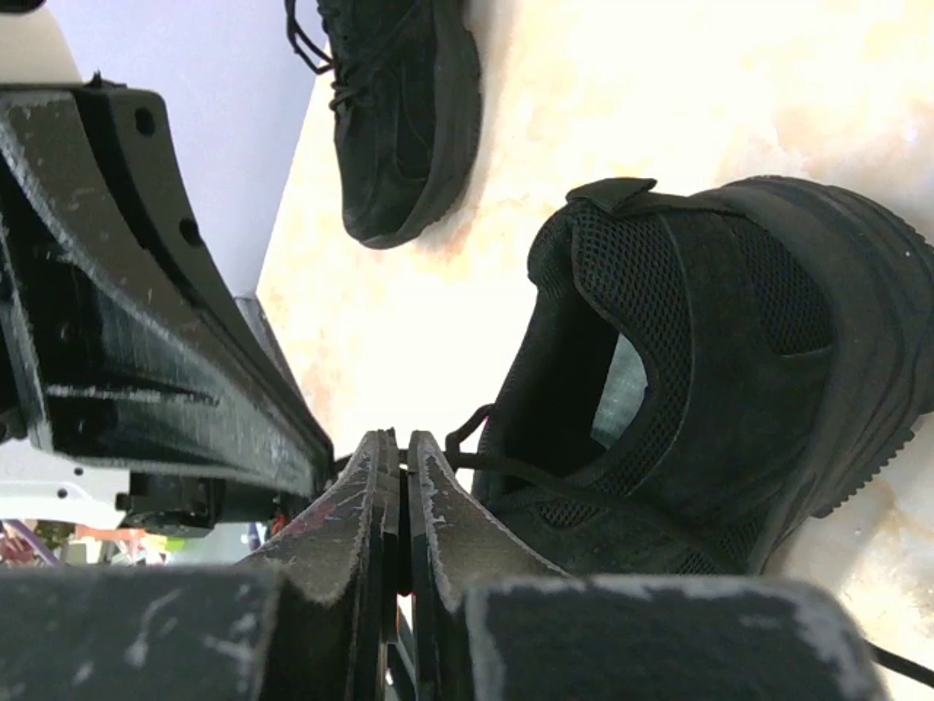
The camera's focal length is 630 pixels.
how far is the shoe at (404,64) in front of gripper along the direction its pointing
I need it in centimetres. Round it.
30 centimetres
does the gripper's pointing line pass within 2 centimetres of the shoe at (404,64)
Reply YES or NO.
NO
